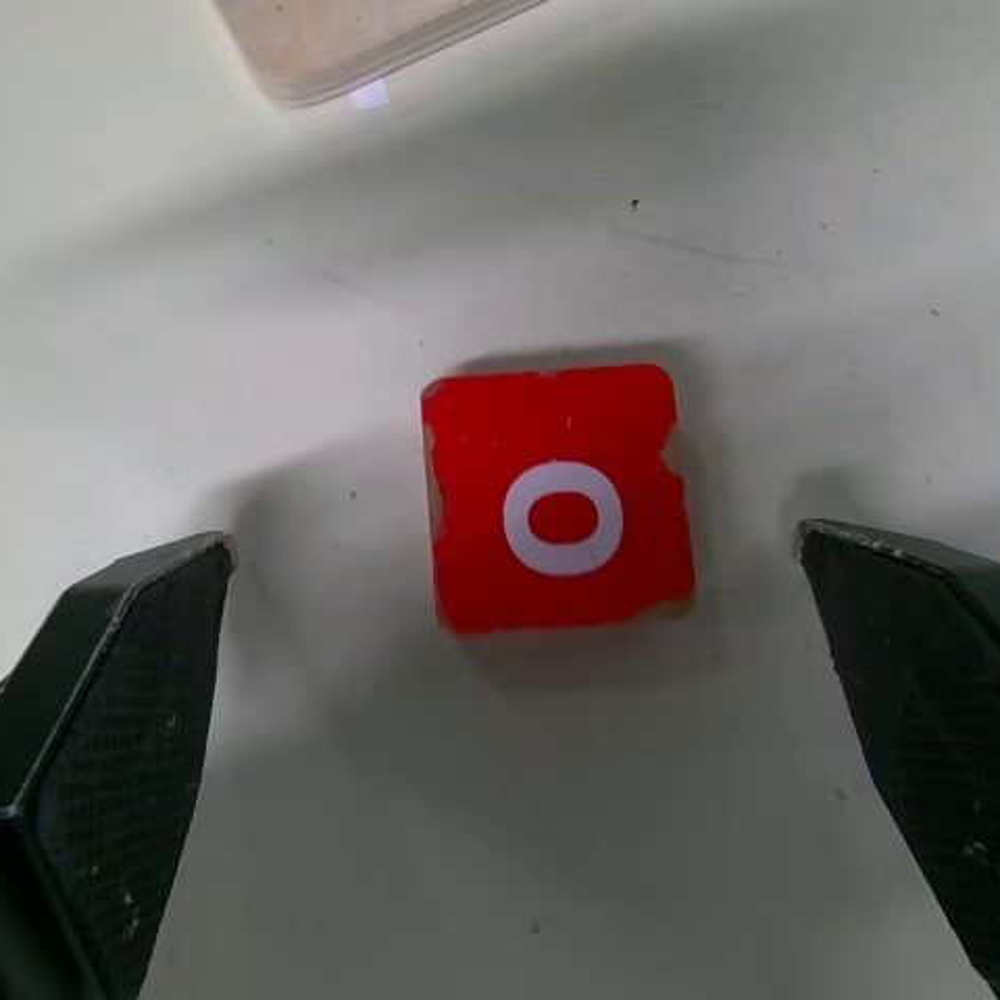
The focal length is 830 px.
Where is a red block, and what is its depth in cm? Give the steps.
Location: (555, 484)
Opposite edges: (550, 373), (568, 625)
Size in the image = √((568 - 550)² + (625 - 373)²) = 253 px
Actual size ≈ 3.2 cm
Distance = focal length × actual size / size in the image = 830 × 3.2 / 253 = 10.5 cm
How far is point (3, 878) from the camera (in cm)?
5.8
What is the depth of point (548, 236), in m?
0.12
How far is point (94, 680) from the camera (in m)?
0.07
